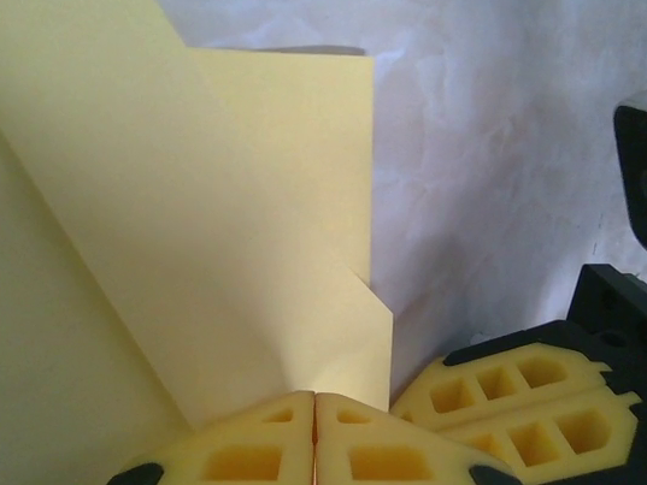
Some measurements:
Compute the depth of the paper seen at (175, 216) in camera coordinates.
7.4 cm.

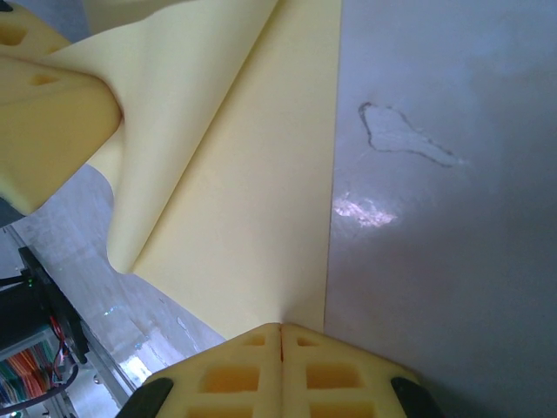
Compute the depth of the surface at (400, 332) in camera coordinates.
6.5 cm.

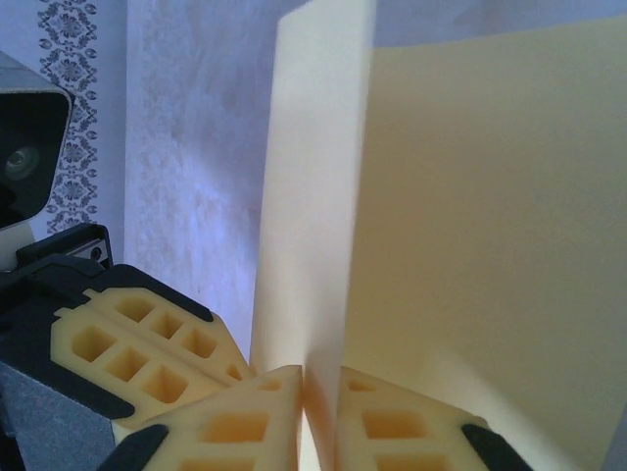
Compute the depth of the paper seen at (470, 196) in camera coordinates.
9.9 cm.

